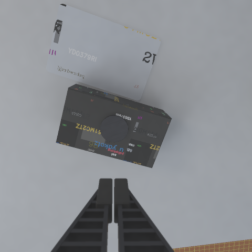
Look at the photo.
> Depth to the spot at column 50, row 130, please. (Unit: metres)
It's about 0.182 m away.
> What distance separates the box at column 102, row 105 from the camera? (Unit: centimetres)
Its depth is about 14.6 cm.
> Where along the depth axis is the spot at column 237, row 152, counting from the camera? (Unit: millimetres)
Roughly 200 mm.
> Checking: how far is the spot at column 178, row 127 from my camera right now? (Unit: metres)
Maybe 0.188 m.
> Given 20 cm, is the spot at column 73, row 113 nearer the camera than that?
Yes.
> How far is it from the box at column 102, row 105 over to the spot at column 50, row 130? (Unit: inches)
I'd say 2.6 in.
